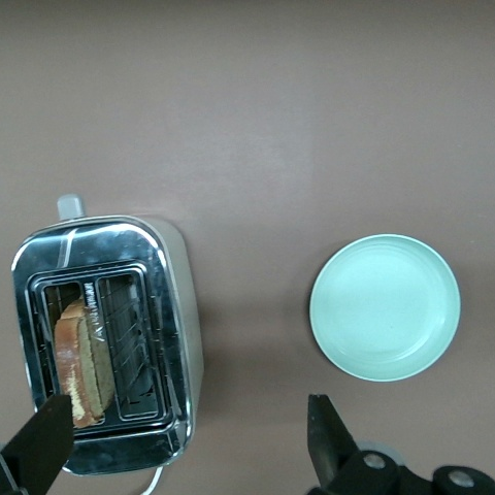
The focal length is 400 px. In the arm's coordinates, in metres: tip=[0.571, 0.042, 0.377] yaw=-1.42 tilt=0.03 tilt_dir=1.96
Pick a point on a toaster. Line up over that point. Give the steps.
Toaster: at (121, 263)
Spot straight below the gripper: (219, 270)
Error right in the image ≈ -0.085 m
Error up in the image ≈ 0.033 m
Image right, in the arm's axes = (cos(yaw), sin(yaw)) = (cos(-1.42), sin(-1.42)) = (0.150, -0.989)
Image up, in the arm's axes = (-sin(yaw), cos(yaw)) = (0.989, 0.150)
Move = error right * image right + error up * image up = -0.085 * (0.150, -0.989) + 0.033 * (0.989, 0.150) = (0.020, 0.089) m
Goal = tip + move = (0.571, 0.042) + (0.020, 0.089) = (0.591, 0.131) m
Distance to move = sqrt(0.020^2 + 0.089^2) = 0.091 m
Already lined up (within 0.02 m)? 0.091 >= 0.02, so no
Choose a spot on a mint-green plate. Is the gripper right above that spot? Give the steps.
Mint-green plate: at (386, 299)
Spot straight below the gripper: (219, 270)
Error right in the image ≈ 0.226 m
Error up in the image ≈ -0.044 m
Image right, in the arm's axes = (cos(yaw), sin(yaw)) = (cos(-1.42), sin(-1.42)) = (0.150, -0.989)
Image up, in the arm's axes = (-sin(yaw), cos(yaw)) = (0.989, 0.150)
Move = error right * image right + error up * image up = 0.226 * (0.150, -0.989) + (-0.044) * (0.989, 0.150) = (-0.010, -0.230) m
Goal = tip + move = (0.571, 0.042) + (-0.010, -0.230) = (0.561, -0.188) m
Distance to move = sqrt((-0.010)^2 + (-0.230)^2) = 0.230 m
Lined up (within 0.02 m)? 0.230 >= 0.02, so no
